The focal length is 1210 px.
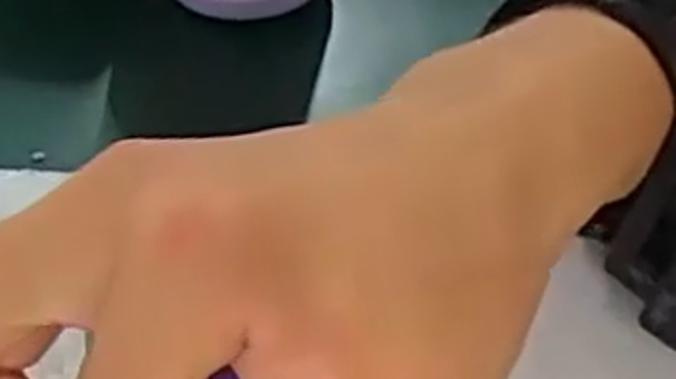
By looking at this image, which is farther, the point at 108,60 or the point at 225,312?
the point at 108,60

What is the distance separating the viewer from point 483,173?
22.3 centimetres

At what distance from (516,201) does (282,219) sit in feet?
0.178

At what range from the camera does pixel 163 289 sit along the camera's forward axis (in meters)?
0.186

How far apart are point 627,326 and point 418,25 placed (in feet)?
0.524

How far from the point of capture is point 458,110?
9.08 inches

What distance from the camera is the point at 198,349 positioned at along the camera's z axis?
0.614 feet

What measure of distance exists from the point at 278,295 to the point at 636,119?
0.104 m

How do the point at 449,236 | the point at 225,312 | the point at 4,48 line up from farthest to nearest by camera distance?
the point at 4,48, the point at 449,236, the point at 225,312

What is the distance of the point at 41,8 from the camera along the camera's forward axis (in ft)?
1.175

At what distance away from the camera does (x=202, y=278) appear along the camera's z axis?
18.6 cm

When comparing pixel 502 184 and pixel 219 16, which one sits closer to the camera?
pixel 502 184

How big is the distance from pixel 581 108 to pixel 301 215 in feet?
0.263

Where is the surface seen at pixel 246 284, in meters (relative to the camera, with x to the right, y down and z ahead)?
(-0.014, 0.015, 0.188)

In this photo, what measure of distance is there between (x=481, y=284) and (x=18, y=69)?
180 mm

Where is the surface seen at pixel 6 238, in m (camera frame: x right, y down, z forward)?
(-0.055, 0.008, 0.199)

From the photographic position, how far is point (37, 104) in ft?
1.096

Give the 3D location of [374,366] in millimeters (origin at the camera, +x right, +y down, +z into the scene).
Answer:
(6, 28, 197)

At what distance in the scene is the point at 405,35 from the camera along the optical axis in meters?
0.426

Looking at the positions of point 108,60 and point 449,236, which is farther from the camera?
point 108,60

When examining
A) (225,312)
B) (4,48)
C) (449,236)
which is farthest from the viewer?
(4,48)

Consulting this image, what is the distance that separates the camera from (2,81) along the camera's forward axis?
33.7 cm

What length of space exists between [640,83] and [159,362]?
12.7 cm
